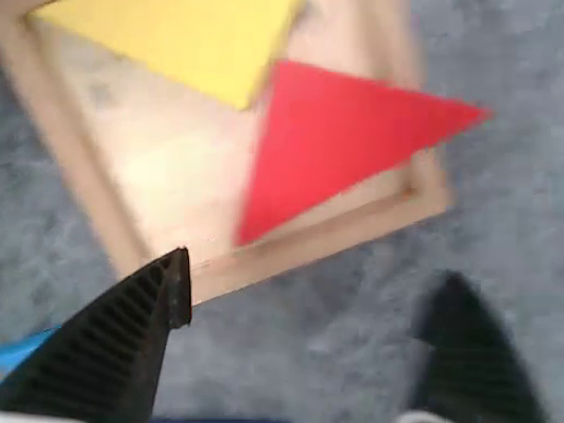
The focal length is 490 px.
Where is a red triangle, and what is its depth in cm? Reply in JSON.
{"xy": [339, 139], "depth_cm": 17.3}
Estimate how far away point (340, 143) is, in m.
0.174
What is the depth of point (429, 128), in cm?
17.3
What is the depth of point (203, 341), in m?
0.200
